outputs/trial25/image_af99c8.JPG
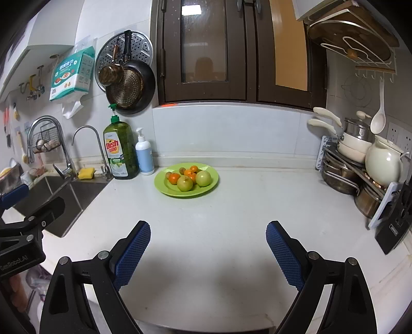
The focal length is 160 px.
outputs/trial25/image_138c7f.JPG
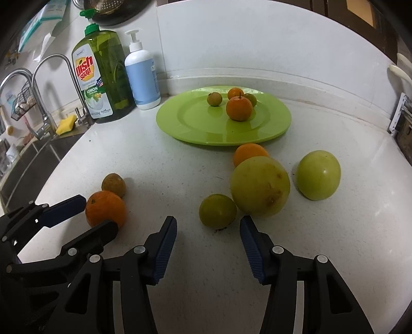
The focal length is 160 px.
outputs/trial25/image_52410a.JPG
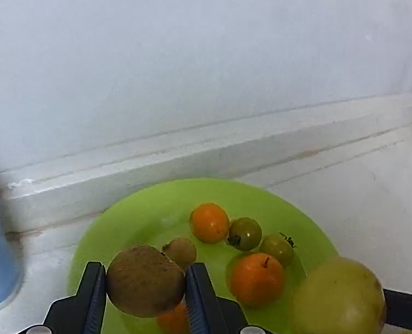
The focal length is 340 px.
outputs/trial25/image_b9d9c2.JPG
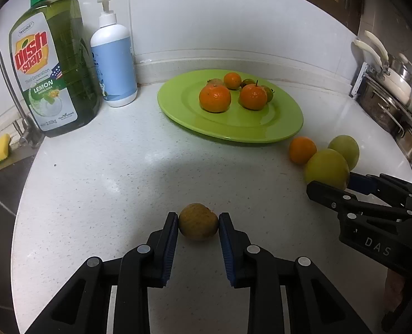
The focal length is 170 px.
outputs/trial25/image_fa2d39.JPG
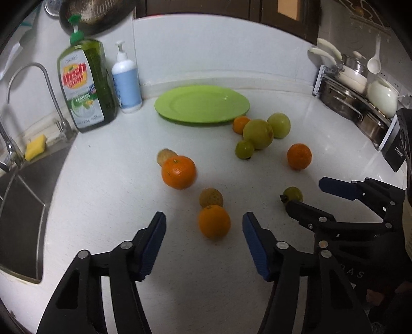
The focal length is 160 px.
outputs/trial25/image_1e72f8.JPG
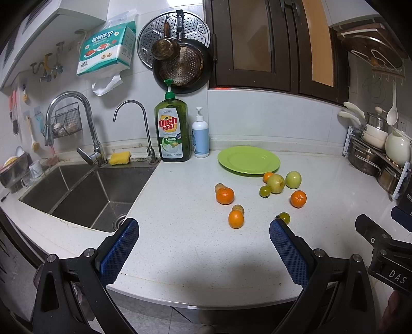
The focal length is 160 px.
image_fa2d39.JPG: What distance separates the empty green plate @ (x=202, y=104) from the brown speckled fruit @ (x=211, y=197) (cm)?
About 27.0cm.
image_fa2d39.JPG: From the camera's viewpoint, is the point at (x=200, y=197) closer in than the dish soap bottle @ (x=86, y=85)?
Yes.
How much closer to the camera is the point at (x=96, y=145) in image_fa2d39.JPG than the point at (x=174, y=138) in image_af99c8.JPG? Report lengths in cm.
35.5cm.
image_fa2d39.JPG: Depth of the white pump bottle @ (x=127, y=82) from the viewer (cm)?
About 28.1cm.
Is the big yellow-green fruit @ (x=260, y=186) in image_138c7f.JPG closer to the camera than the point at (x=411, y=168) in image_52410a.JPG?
Yes.
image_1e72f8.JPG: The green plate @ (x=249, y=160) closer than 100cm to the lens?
Yes.
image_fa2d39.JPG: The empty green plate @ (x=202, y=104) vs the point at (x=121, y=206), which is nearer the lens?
The point at (x=121, y=206).
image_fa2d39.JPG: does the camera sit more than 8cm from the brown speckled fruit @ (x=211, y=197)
Yes.
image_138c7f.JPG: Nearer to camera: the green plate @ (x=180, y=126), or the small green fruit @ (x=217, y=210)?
The small green fruit.
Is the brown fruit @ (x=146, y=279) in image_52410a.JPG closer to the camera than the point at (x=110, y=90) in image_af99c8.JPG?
Yes.
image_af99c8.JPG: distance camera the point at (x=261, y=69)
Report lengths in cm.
About 50.9cm.
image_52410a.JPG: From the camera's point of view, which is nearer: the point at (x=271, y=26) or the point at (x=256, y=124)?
The point at (x=271, y=26).
